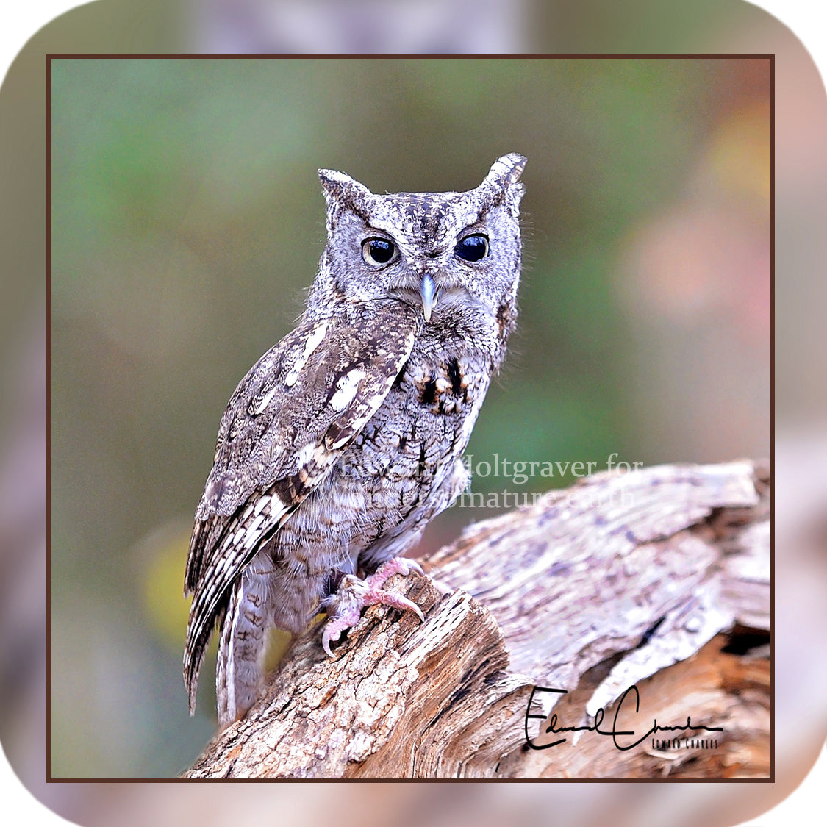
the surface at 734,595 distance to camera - 31.8 centimetres
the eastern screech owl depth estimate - 28.1 centimetres
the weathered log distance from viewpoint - 31.9 centimetres
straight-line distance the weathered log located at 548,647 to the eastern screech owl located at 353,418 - 11.0 centimetres
